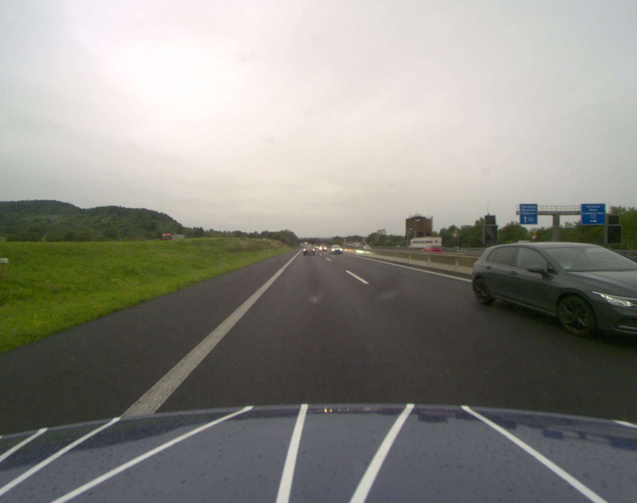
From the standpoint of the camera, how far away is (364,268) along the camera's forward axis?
67.2ft

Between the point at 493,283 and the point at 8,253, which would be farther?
the point at 8,253

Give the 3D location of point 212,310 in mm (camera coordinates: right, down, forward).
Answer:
(-2883, 1589, 8301)

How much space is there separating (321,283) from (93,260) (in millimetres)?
13343

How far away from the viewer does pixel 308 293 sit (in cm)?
1060

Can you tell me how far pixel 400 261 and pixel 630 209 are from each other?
86089 millimetres

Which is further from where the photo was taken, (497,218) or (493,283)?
(497,218)

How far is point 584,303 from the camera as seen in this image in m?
5.35

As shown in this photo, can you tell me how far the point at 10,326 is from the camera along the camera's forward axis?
6694mm

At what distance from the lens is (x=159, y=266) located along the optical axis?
1972cm

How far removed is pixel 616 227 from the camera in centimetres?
4224

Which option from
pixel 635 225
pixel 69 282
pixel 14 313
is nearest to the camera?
pixel 14 313

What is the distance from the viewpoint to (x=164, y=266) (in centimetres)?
1973

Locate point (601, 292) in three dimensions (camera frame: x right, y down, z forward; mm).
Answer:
(4683, 685, 5432)

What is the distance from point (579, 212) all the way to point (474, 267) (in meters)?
61.8

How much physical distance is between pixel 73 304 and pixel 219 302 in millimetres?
4820

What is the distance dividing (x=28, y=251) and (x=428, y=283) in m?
19.6

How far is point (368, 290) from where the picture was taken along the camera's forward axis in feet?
36.8

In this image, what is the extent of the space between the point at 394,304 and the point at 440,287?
3708mm

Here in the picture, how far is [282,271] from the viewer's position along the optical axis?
19.7 meters

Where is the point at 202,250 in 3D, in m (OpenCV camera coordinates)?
(-12.51, -0.06, 32.97)

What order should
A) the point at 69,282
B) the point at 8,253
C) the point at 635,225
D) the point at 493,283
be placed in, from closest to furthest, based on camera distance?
the point at 493,283
the point at 69,282
the point at 8,253
the point at 635,225

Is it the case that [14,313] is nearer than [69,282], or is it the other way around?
[14,313]
